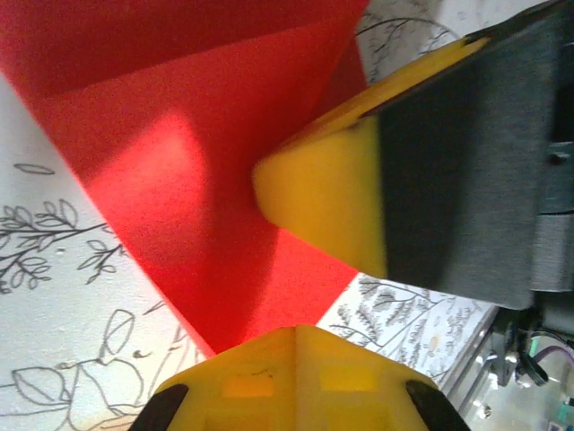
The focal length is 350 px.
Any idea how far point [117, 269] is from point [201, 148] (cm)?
3.4 cm
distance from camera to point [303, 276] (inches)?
4.6 in
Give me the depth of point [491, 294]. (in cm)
7.5 cm
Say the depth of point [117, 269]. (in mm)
76 mm
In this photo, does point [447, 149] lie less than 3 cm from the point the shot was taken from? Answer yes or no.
no
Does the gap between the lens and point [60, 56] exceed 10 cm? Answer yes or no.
no
